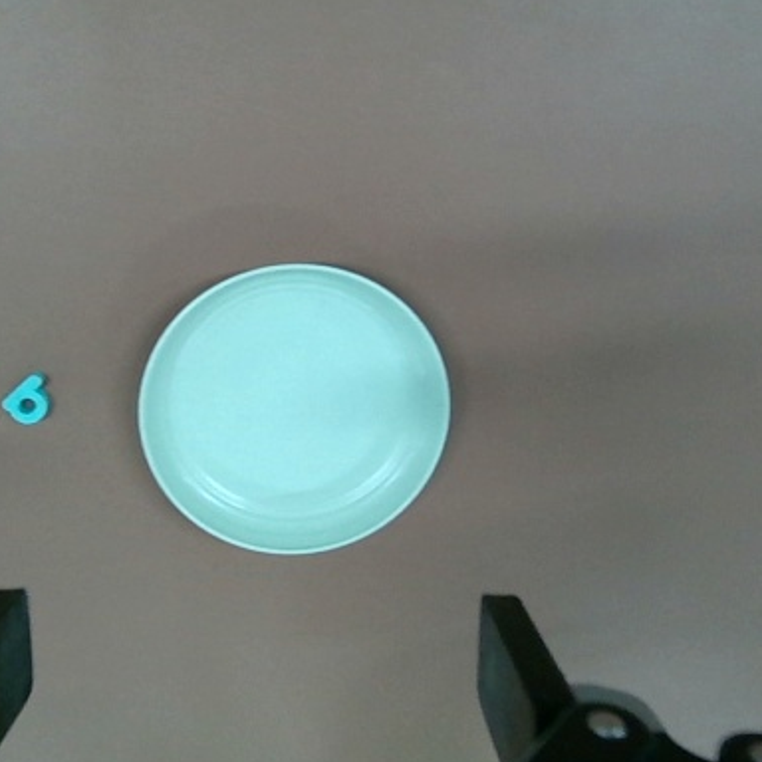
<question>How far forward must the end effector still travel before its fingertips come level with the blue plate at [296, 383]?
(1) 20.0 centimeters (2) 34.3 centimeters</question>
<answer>2</answer>
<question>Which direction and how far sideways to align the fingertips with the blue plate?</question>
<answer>right: 0.4 centimeters</answer>
